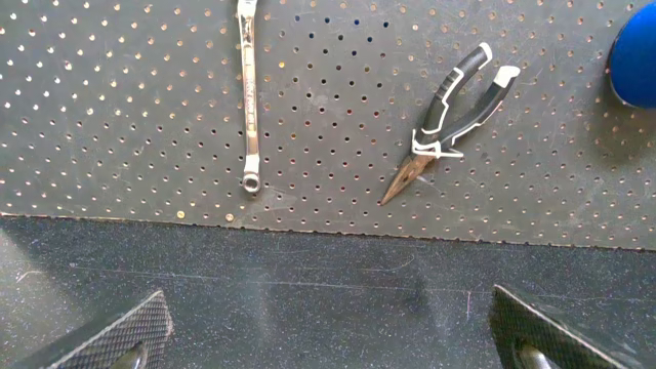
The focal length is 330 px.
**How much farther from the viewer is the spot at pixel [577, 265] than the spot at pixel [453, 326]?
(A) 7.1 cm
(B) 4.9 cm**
A

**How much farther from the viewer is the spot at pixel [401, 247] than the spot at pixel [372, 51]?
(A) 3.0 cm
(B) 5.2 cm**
B

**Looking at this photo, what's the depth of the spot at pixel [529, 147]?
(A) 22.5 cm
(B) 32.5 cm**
B

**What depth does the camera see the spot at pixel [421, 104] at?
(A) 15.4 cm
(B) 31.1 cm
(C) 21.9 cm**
B

